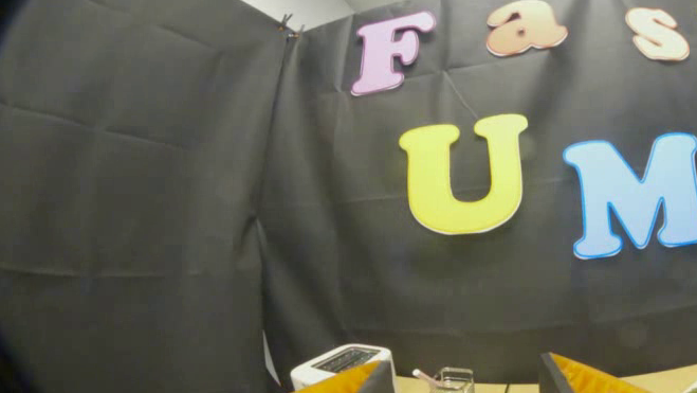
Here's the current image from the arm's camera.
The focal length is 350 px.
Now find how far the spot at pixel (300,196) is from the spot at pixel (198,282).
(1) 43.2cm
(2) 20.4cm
1
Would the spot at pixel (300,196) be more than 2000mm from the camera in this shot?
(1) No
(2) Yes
1
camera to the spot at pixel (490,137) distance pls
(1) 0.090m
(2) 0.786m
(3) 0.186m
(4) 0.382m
2
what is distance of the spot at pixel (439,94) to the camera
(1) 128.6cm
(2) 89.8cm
2
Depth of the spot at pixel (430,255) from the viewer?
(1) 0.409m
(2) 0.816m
2
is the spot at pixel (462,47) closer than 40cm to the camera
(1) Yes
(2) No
2
